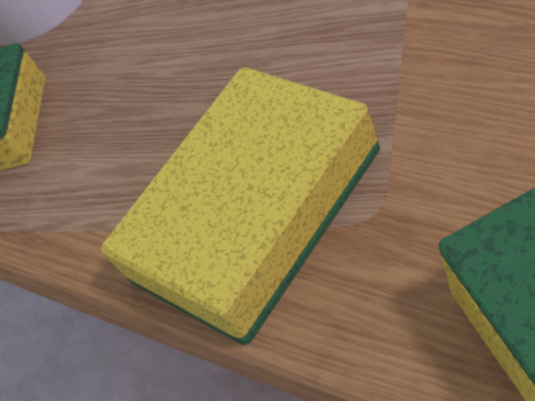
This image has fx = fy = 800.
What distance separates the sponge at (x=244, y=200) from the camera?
13.0 inches.
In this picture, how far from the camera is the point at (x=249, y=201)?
12.9 inches.
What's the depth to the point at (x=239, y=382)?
43.3 inches.
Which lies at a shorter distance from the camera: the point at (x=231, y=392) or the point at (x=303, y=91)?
The point at (x=303, y=91).
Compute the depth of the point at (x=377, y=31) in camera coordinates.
15.9 inches.
